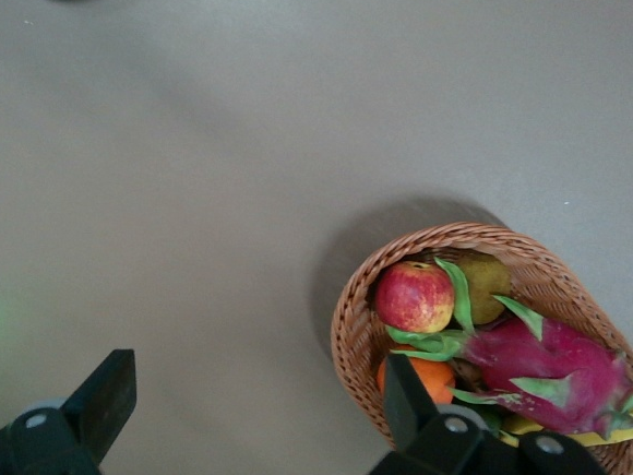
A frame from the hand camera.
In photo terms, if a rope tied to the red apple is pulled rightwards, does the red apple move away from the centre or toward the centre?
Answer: Away from the centre.
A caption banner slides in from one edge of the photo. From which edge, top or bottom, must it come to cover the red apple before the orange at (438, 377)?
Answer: Top.
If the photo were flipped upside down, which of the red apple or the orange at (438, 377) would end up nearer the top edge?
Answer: The orange.
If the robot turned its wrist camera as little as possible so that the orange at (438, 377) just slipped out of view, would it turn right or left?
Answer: Left.
